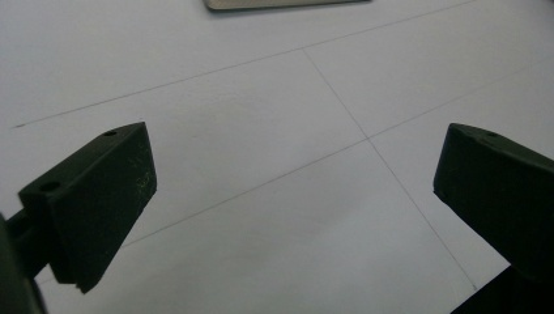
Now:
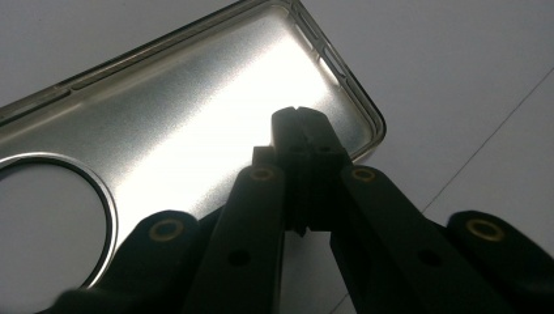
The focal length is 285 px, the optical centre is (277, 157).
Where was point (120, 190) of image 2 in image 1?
out of view
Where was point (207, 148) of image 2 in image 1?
out of view
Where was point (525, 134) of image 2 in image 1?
[442, 20]
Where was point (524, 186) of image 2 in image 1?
[438, 34]
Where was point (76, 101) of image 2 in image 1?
out of view
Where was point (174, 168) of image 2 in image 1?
out of view
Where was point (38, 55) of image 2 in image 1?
out of view
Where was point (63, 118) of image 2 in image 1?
out of view
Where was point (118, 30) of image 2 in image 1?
out of view
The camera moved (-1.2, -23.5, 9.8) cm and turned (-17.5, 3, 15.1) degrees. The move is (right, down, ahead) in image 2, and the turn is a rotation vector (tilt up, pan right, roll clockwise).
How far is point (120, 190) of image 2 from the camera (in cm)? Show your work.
Match in image 1: out of view, so can't triangulate
Depth by eye ≈ 10.2 cm
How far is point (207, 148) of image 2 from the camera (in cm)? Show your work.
Match in image 1: out of view, so can't triangulate
Depth by eye ≈ 10.9 cm
